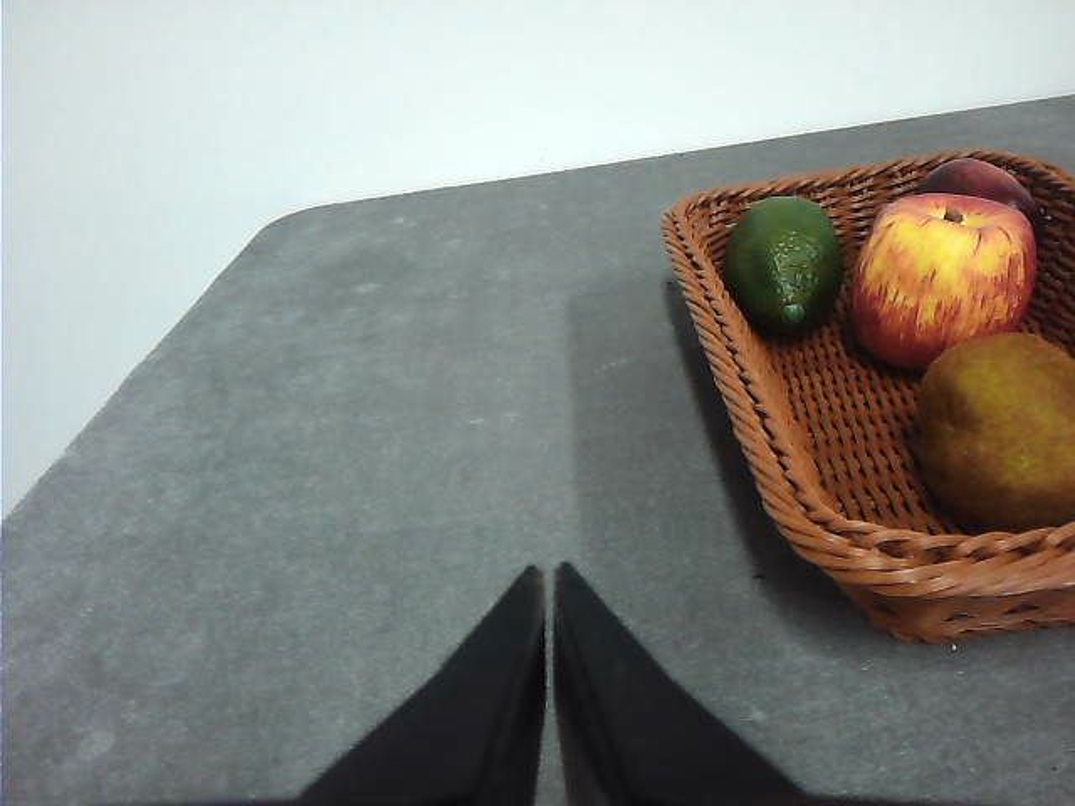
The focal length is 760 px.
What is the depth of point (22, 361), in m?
0.796
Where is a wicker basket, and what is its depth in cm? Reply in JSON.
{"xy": [823, 415], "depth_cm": 32.4}
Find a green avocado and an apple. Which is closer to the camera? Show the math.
Green avocado: pixel (781, 256), depth ≈ 35.2 cm
Apple: pixel (946, 267), depth ≈ 29.8 cm
Depths: 29.8 < 35.2
Answer: apple
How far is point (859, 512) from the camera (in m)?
0.275
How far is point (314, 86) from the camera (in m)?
0.655
